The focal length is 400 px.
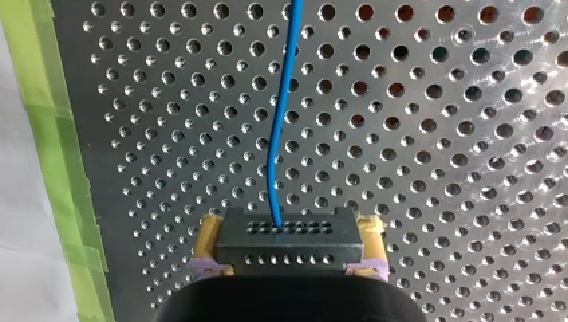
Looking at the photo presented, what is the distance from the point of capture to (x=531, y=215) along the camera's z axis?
0.245 meters

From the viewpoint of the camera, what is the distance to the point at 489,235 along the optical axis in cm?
25.7

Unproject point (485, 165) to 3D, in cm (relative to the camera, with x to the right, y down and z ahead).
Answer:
(11.7, -0.4, 23.6)

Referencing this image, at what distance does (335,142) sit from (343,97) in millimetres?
30

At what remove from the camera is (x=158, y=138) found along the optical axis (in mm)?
281

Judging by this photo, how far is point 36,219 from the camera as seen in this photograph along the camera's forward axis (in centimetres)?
35.4

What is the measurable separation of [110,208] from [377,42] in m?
0.238

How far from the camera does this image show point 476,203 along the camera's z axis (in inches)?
9.79

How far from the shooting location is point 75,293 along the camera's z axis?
38.8 cm

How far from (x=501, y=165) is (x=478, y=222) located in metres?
0.042

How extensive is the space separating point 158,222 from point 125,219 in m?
0.030

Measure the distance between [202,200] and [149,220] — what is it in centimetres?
5.3

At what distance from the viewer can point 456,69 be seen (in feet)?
0.717

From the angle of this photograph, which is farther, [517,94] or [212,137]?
[212,137]

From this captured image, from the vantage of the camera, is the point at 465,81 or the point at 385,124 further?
the point at 385,124

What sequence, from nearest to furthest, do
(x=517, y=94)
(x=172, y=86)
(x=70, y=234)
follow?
(x=517, y=94), (x=172, y=86), (x=70, y=234)

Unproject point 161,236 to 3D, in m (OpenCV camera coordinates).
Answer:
(-0.101, 0.052, 0.329)

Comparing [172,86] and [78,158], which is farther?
[78,158]

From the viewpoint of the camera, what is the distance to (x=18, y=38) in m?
0.269

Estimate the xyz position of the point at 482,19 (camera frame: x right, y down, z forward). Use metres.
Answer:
(0.099, -0.077, 0.203)

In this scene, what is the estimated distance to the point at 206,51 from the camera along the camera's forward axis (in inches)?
9.55

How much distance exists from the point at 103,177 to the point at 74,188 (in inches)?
1.28

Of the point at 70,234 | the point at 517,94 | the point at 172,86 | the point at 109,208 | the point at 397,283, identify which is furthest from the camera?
the point at 70,234
